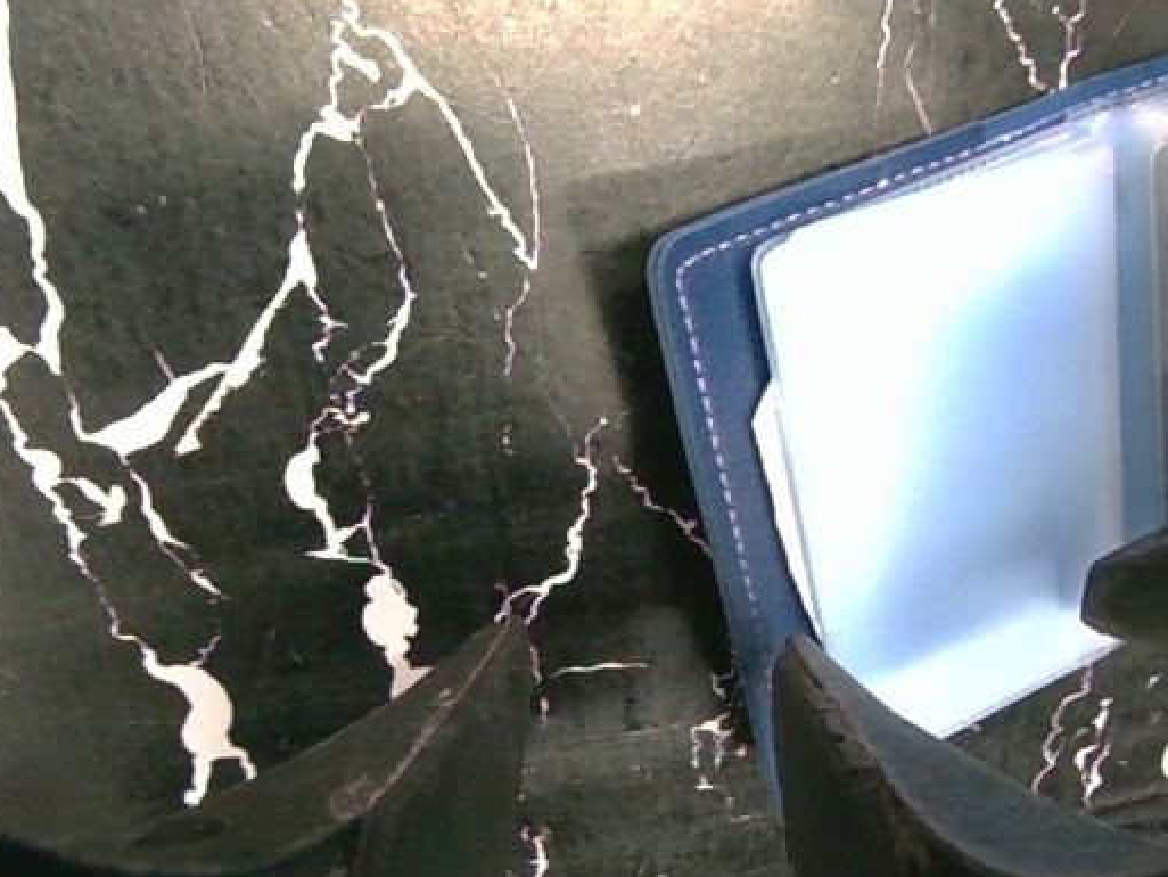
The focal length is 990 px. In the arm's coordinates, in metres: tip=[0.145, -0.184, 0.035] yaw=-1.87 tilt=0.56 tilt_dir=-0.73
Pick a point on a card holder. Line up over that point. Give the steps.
Card holder: at (1021, 331)
Going straight down, the gripper lands at: (612, 591)
Error right in the picture: about 0.065 m
Error up in the picture: about 0.043 m
Picture right, in the arm's axes = (cos(yaw), sin(yaw)) = (cos(-1.87), sin(-1.87)) = (-0.295, -0.956)
Picture up, in the arm's axes = (-sin(yaw), cos(yaw)) = (0.956, -0.295)
Move = error right * picture right + error up * picture up = 0.065 * (-0.295, -0.956) + 0.043 * (0.956, -0.295) = (0.022, -0.075) m
Target = tip + move = (0.145, -0.184) + (0.022, -0.075) = (0.167, -0.259) m
Length of the move = sqrt(0.022^2 + (-0.075)^2) = 0.078 m
Lined up to begin with (within 0.02 m)? 0.078 >= 0.02, so no
